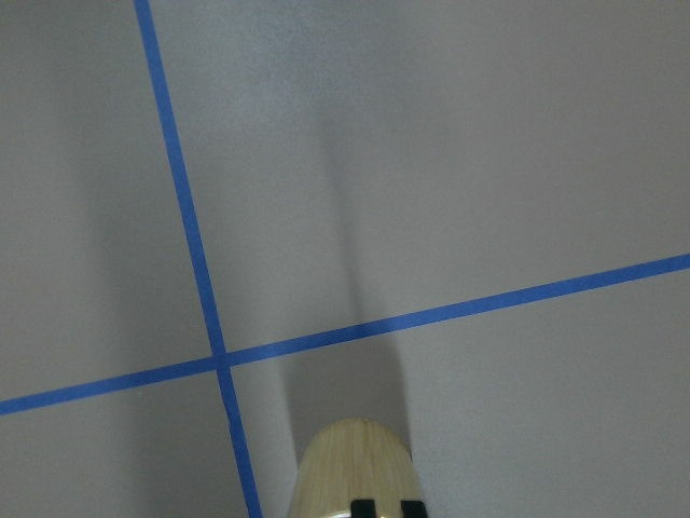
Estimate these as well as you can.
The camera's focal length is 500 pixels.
Pixel (82,352) — depth (inches)?

14.1

Which one is deeper in the image, pixel (189,22) or pixel (383,494)?

pixel (189,22)

What is the depth value of pixel (228,387) (inches)?

14.1

What's the depth of pixel (87,468) in this frame (inches)?

14.3

